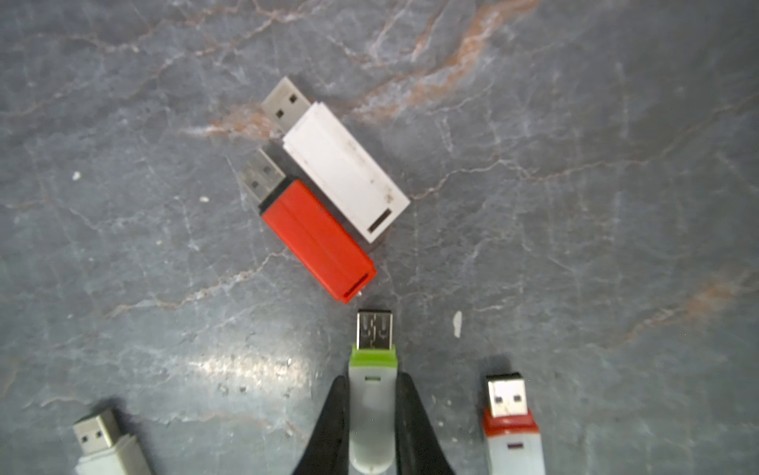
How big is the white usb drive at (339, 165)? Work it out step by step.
Physical size ~ 5.4 cm
Opposite edges: (272, 90), (390, 223)
Size in pixels = sqrt((390 - 272)**2 + (223 - 90)**2) = 178 px
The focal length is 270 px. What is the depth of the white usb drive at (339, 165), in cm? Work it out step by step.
Depth = focal length * physical size / size in pixels = 270 * 5.4 / 178 = 8.2 cm
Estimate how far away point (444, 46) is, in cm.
8.5
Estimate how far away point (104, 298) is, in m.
0.098
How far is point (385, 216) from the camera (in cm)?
8.3
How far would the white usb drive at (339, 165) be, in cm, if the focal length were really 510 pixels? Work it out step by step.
Depth = focal length * physical size / size in pixels = 510 * 5.4 / 178 = 15.5 cm
